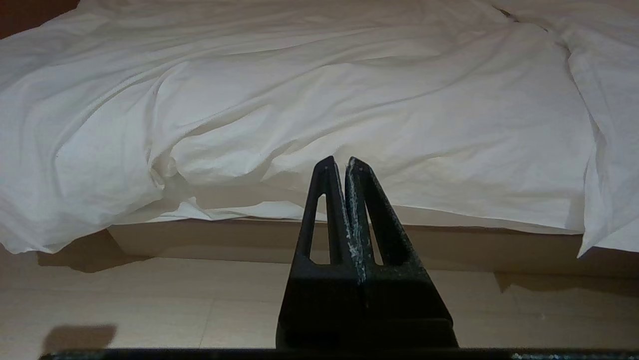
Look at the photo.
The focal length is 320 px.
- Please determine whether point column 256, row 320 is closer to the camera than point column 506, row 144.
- Nope
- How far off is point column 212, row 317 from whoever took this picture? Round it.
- 0.89 meters
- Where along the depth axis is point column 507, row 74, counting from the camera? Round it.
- 0.57 meters
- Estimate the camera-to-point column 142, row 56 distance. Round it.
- 0.65 meters
